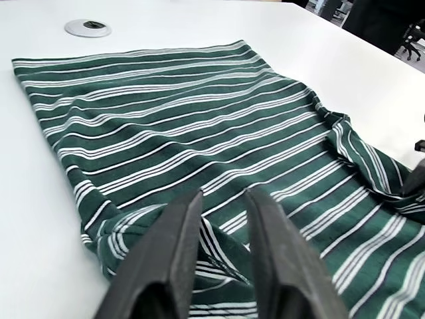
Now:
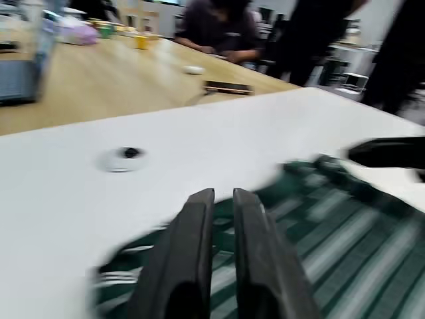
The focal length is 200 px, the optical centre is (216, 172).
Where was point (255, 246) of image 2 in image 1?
on the gripper
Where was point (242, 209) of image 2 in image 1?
on the gripper
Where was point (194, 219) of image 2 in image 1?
on the gripper
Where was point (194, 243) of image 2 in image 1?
on the gripper
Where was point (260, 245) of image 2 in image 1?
on the gripper
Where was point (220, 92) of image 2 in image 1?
out of view
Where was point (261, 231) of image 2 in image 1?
on the gripper
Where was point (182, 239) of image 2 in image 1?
on the gripper
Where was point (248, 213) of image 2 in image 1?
on the gripper
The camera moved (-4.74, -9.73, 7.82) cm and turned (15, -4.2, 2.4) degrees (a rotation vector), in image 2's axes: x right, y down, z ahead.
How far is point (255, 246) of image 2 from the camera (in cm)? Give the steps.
In image 1: it moves with the camera, so can't triangulate
Depth ≈ 5.9 cm
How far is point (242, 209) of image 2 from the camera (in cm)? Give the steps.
In image 1: it moves with the camera, so can't triangulate
Depth ≈ 7.3 cm
